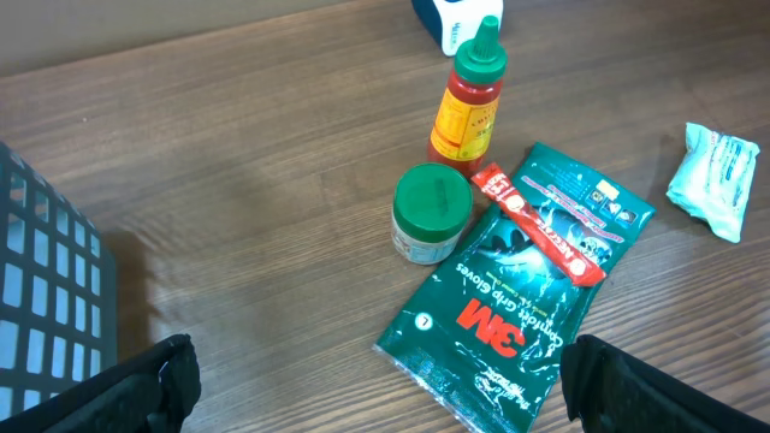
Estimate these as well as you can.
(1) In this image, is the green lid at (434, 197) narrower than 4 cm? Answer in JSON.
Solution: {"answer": false}
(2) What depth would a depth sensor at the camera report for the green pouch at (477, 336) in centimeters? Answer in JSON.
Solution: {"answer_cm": 34.2}
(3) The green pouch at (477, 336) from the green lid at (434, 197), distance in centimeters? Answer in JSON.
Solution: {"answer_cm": 12.8}
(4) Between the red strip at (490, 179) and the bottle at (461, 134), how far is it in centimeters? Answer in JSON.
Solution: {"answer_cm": 7.1}
